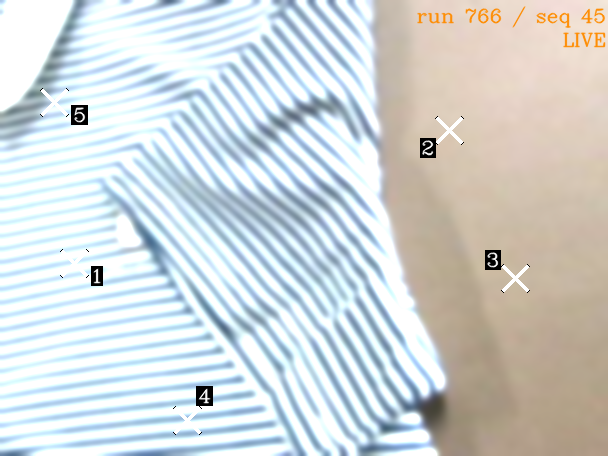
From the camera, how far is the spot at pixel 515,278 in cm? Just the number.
28.9
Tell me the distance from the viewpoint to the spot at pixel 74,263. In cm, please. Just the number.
35.0
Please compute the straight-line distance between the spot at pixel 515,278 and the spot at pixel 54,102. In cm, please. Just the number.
23.3
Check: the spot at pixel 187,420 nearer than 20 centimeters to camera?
No
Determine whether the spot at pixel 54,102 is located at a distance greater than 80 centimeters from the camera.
No
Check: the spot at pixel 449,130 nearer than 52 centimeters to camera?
Yes
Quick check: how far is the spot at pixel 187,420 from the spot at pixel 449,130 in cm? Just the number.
16.1
